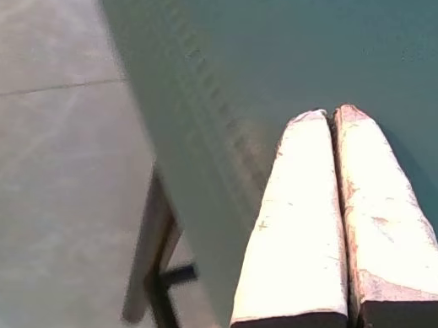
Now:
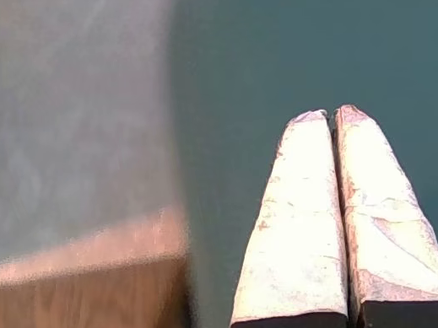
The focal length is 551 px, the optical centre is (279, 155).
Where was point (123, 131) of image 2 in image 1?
[109, 255]
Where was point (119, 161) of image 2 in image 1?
[107, 295]
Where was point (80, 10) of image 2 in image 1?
[49, 109]
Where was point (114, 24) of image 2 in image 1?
[89, 122]
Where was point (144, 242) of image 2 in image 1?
out of view
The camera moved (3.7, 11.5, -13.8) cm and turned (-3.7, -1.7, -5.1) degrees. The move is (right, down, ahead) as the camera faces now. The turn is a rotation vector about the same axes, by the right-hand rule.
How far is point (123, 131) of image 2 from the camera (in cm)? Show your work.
Same point in image 1: (109, 255)
Lens distortion: small
Without the rotation = (109, 255) rotated by (3.7, 1.7, 5.1) degrees = (122, 203)
Shift in y = 203 - 131 = 72 px
Pixels from centre = 203 - 155 = 48 px
Depth = (focal length * move down - pixels from centre * move ahead) / shift = (551 * 11.5 - 48 * (-13.8)) / 72 = (6336.5 - (-662.4)) / 72 = 6998.9 / 72 = 97.2 cm
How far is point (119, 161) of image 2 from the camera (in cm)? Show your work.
Same point in image 1: (107, 295)
Lens distortion: small
Without the rotation = (107, 295) rotated by (3.7, 1.7, 5.1) degrees = (117, 242)
Shift in y = 242 - 161 = 81 px
Pixels from centre = 242 - 155 = 87 px
Depth = (focal length * move down - pixels from centre * move ahead) / shift = (551 * 11.5 - 87 * (-13.8)) / 81 = (6336.5 - (-1200.6)) / 81 = 7537.1 / 81 = 93.1 cm
